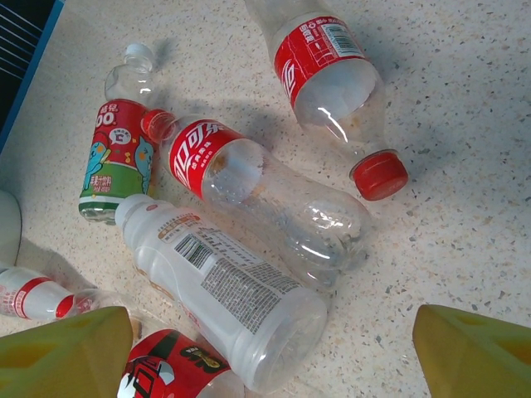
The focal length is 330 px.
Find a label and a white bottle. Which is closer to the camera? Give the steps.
Label: at (321, 41), depth ≈ 21.0 cm
White bottle: at (264, 321), depth ≈ 17.6 cm
Compare the depths: 17.6 < 21.0
Closer: white bottle
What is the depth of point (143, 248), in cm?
23.7
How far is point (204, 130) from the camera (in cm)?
25.1
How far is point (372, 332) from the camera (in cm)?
20.8
